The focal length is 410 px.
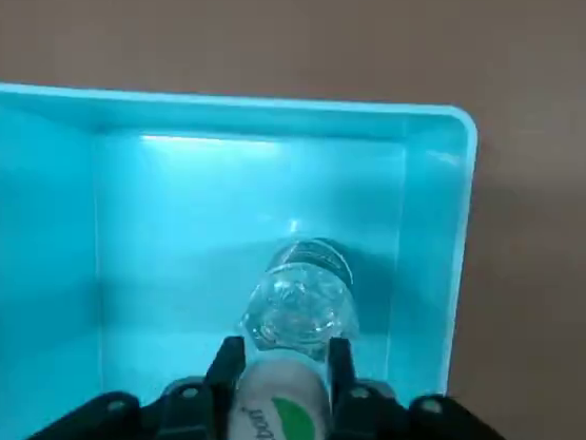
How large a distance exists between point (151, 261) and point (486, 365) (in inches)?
10.21

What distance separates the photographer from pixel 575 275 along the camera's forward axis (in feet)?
0.92

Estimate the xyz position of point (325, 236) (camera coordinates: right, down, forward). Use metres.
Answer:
(0.023, 0.012, 0.291)

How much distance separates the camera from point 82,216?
0.29 m

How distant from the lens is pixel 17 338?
24.0cm

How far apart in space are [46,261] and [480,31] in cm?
31.3

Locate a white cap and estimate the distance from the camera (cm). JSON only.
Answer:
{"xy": [275, 423], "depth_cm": 12.1}

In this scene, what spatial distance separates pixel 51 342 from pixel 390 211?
24.0cm

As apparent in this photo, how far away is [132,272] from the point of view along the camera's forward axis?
0.30 m

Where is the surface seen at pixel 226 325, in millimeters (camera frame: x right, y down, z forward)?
(-50, 79, 306)

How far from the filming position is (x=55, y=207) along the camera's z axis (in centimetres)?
26.3

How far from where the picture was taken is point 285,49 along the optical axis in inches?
10.76

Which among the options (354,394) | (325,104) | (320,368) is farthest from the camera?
(325,104)

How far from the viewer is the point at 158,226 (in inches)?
11.75

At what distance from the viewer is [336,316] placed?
179mm

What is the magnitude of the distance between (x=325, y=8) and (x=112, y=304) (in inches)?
10.17

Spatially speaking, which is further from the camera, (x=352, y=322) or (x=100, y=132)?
(x=100, y=132)

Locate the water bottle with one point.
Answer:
(299, 306)

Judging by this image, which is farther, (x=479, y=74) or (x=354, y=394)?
(x=479, y=74)
